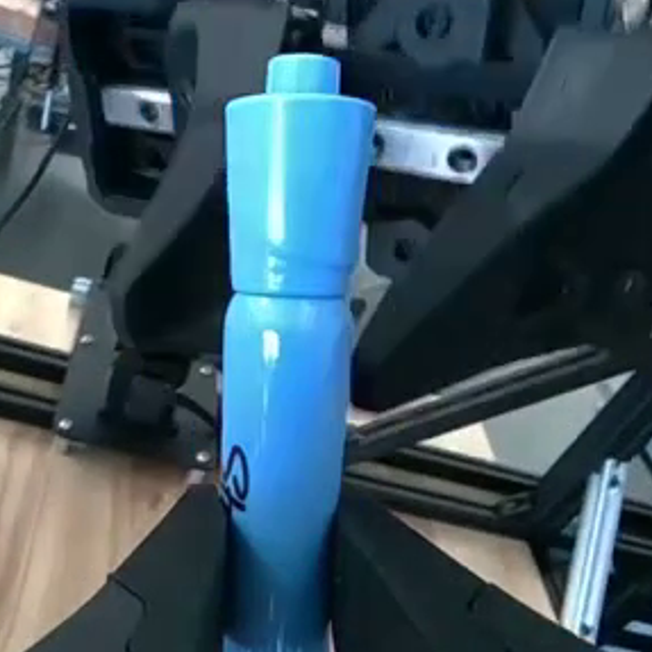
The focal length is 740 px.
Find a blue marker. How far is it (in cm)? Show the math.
Pixel: (301, 130)
Edge pixels: (223, 427), (343, 428)
Size in the image = √((343 − 223)² + (428 − 427)²) = 120 px
Actual size ≈ 1.5 cm
Distance from the camera = focal length × actual size ÷ size in the image = 740 × 1.5 ÷ 120 = 9.2 cm
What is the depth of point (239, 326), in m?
0.093
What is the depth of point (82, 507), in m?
0.525
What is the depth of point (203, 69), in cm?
14.5
